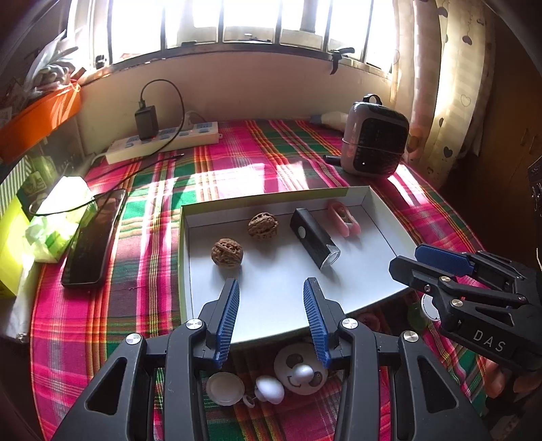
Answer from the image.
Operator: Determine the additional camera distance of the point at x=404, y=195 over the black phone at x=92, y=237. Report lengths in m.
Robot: Approx. 0.122 m
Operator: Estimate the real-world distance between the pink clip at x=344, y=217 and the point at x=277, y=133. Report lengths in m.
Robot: Approx. 0.298 m
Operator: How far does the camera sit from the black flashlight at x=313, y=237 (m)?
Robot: Approx. 0.205 m
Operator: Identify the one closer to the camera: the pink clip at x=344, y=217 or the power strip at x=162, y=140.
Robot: The pink clip
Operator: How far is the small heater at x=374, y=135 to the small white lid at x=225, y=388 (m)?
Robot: Approx. 0.368 m
